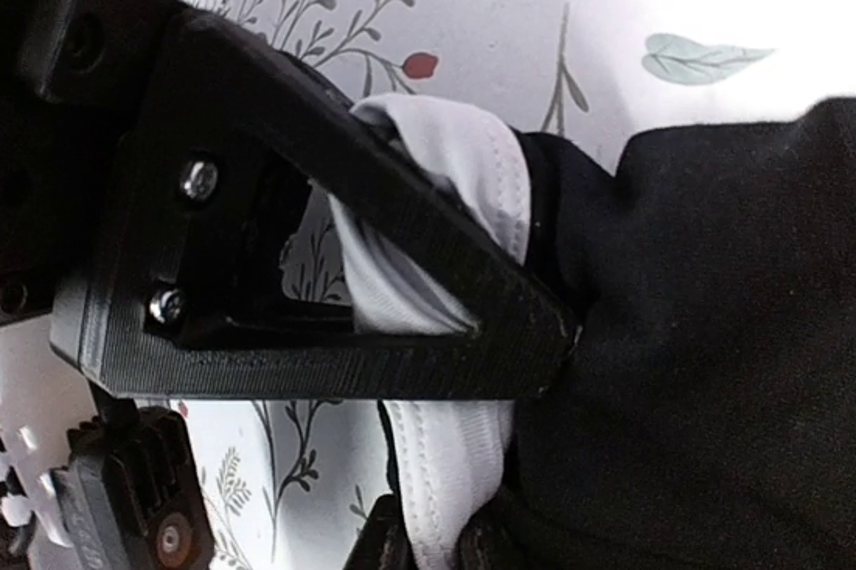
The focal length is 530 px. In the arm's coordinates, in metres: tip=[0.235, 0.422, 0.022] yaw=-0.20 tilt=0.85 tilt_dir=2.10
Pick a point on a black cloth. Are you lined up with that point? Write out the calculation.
Black cloth: at (716, 463)
Spot straight below the gripper: (476, 494)
Gap right in the image ≈ 0.051 m
Gap up in the image ≈ 0.013 m
Image right, in the arm's axes = (cos(yaw), sin(yaw)) = (cos(-0.20), sin(-0.20)) = (0.980, -0.199)
Image up, in the arm's axes = (-sin(yaw), cos(yaw)) = (0.199, 0.980)
Move = gap right · image right + gap up · image up = 0.051 · (0.980, -0.199) + 0.013 · (0.199, 0.980) = (0.053, 0.003) m
New position = tip + move = (0.235, 0.422) + (0.053, 0.003) = (0.288, 0.425) m
Distance to move = √(0.053² + 0.003²) = 0.053 m
Lined up (within 0.02 m)? 0.053 ≥ 0.02, so no
